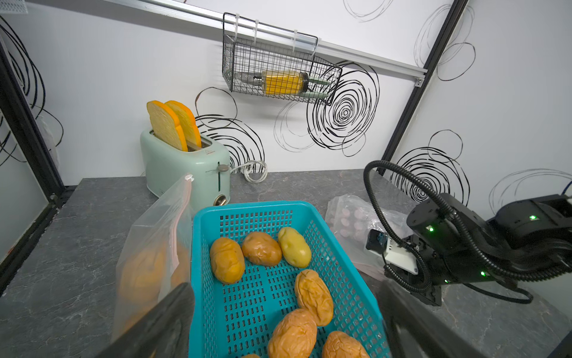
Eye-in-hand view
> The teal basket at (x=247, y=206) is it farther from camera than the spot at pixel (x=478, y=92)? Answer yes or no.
no
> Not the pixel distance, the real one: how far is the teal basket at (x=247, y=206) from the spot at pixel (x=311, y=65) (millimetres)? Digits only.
440
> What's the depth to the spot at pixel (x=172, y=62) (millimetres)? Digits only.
520
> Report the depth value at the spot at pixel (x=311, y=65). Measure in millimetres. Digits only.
598
